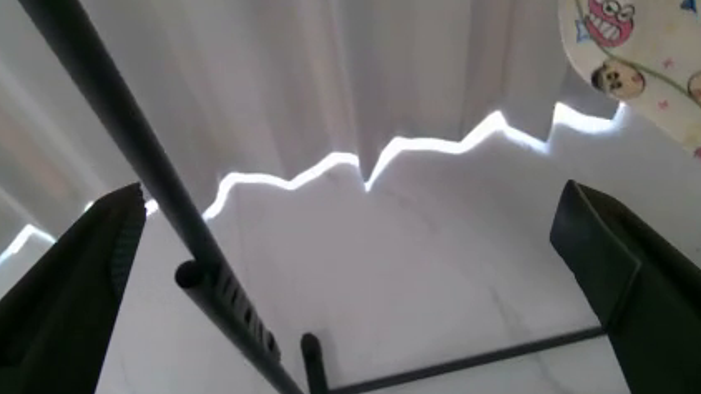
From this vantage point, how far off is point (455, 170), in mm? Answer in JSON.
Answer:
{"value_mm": 1305}
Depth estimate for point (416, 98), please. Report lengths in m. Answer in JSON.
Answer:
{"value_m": 1.231}
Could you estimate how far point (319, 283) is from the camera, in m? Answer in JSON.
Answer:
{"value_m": 1.182}
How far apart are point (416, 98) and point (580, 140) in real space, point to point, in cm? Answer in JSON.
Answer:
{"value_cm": 42.3}
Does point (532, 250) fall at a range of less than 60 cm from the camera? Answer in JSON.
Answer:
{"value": false}
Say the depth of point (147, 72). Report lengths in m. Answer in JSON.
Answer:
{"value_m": 0.982}
